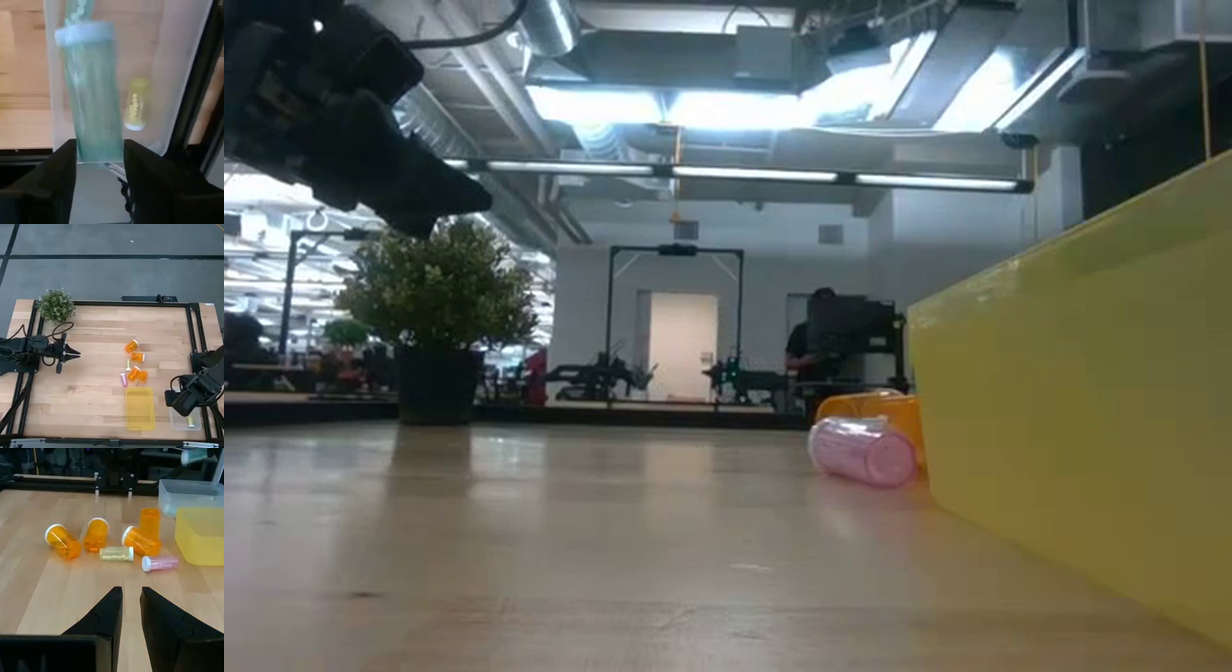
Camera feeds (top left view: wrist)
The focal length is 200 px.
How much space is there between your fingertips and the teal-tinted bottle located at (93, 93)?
about 1.4 in
